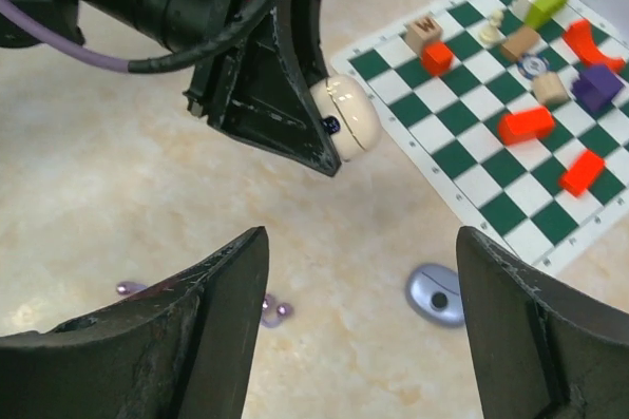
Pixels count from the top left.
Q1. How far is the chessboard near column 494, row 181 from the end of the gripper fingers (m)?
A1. 0.344

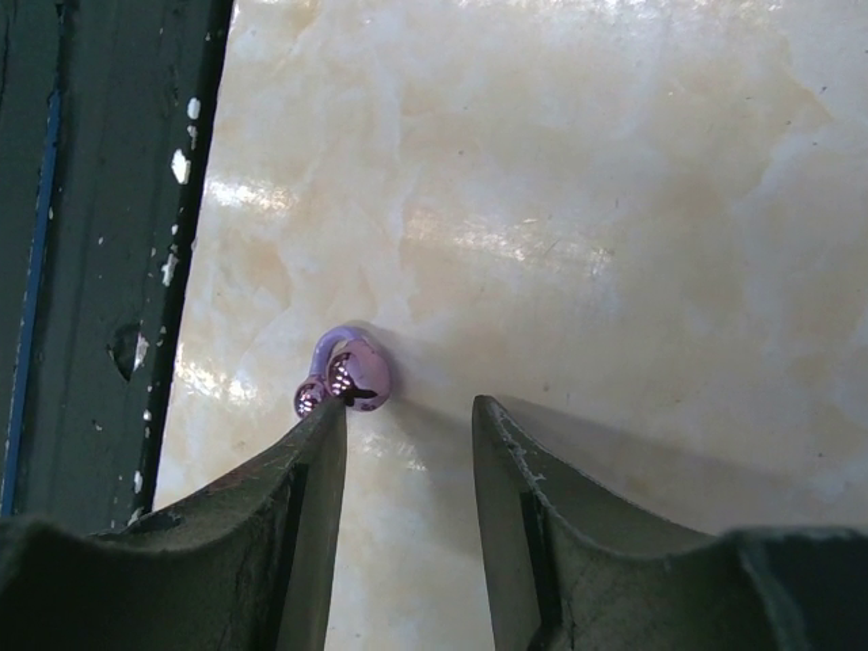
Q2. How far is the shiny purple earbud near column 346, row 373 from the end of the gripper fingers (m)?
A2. 0.021

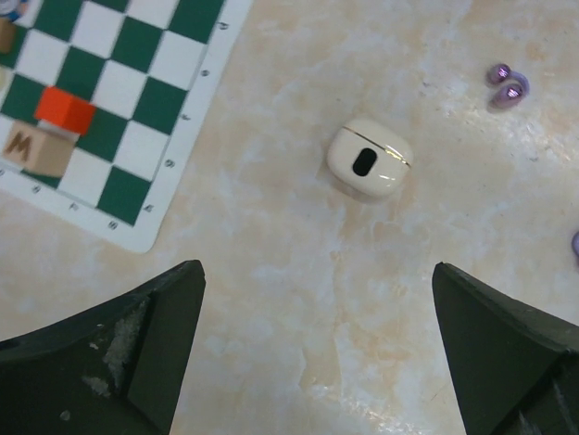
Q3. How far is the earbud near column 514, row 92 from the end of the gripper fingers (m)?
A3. 0.195

